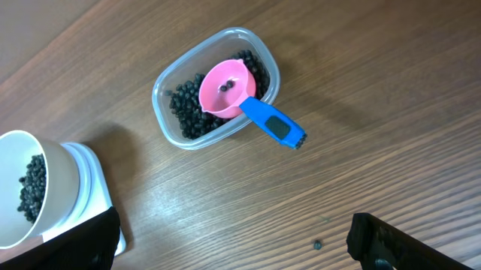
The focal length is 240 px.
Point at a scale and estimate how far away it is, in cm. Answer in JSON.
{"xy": [94, 202], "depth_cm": 39.2}
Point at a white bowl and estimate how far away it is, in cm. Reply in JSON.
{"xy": [22, 145], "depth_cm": 39.6}
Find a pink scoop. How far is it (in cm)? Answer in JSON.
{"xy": [221, 102], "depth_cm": 33.0}
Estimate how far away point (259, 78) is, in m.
0.32
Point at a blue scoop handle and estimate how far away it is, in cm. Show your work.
Location: (273, 121)
Opposite edges: (265, 131), (280, 112)
Span in pixels = √((280 − 265)² + (131 − 112)²) = 24 px
Real span ≈ 2.5 cm
Depth = focal length × real span / span in pixels = 240 × 2.5 / 24 = 25.0 cm
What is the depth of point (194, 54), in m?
0.31
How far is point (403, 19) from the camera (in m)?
0.30
